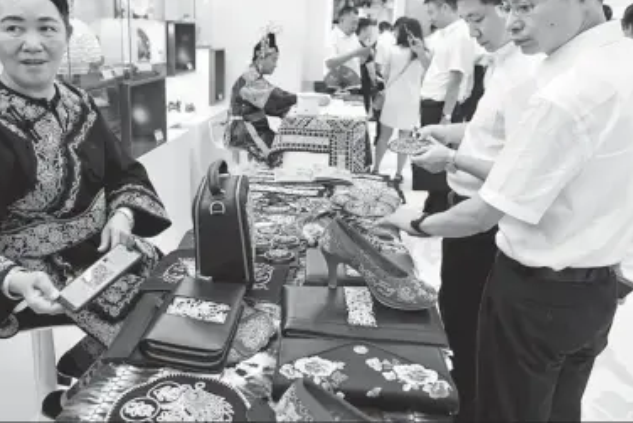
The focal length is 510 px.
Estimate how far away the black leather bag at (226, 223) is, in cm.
127.3
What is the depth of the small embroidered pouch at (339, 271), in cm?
138.0
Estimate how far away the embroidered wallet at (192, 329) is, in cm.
104.6
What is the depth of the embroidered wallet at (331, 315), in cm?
111.4
